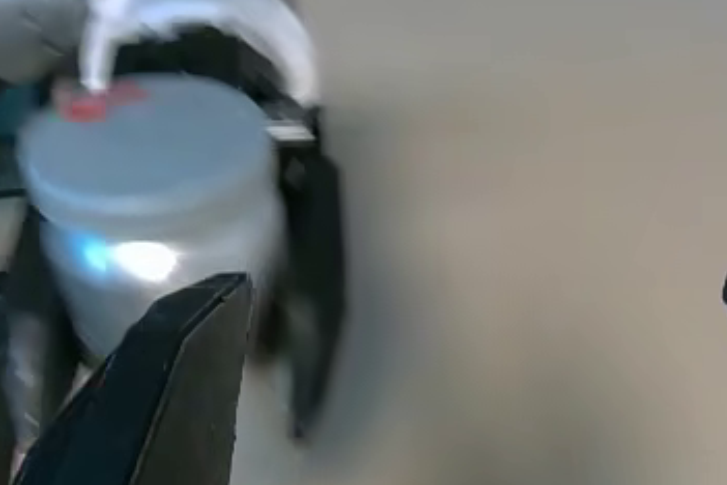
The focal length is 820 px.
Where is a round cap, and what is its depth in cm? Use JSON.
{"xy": [177, 150], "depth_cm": 18.9}
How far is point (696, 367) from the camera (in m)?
0.373
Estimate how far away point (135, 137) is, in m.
0.192
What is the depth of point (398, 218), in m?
0.455
